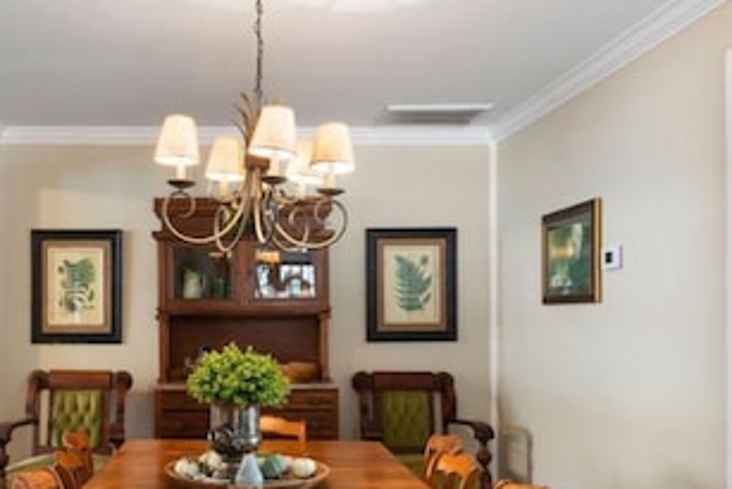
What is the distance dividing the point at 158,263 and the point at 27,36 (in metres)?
1.78

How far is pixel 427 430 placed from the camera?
479 centimetres

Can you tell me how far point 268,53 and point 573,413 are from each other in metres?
2.29

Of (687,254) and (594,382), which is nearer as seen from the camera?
(687,254)

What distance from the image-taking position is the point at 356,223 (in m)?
5.06

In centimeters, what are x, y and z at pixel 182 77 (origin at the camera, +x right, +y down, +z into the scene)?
(-91, -81, 386)

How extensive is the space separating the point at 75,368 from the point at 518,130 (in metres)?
3.03

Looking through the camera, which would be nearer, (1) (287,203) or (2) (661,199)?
(1) (287,203)

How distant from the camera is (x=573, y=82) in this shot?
4106 millimetres

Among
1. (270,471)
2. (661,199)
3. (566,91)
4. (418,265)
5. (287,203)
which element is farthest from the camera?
(418,265)

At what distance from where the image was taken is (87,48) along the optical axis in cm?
342

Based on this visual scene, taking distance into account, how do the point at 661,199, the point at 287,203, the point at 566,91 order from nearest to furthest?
1. the point at 287,203
2. the point at 661,199
3. the point at 566,91

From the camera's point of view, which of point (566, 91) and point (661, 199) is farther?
point (566, 91)

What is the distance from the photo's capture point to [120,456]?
2778mm

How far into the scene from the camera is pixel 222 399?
2.31 metres

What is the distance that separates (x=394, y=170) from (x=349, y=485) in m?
2.96

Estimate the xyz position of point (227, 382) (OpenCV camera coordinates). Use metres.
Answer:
(-0.42, 0.42, 2.29)

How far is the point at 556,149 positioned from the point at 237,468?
271 cm

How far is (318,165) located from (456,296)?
8.88ft

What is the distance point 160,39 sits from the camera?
3.34 metres

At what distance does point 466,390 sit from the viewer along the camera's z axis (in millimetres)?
5038

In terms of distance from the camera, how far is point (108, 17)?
3.08m

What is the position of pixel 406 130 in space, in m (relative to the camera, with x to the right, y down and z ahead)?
(0.22, -0.68, 5.01)
